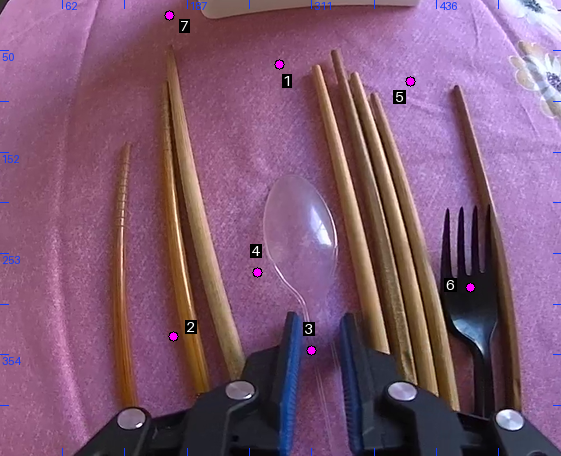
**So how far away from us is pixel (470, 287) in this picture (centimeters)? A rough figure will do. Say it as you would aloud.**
twelve centimetres

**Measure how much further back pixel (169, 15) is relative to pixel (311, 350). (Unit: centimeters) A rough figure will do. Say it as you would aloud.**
six centimetres

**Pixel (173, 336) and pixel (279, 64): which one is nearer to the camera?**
pixel (173, 336)

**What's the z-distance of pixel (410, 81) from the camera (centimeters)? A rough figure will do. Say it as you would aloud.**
fifteen centimetres

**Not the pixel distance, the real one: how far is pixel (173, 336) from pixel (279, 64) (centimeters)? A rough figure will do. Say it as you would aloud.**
fourteen centimetres

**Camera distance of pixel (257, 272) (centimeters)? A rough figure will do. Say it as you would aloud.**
fourteen centimetres

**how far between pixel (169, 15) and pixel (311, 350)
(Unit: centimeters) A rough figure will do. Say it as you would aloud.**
twenty-one centimetres

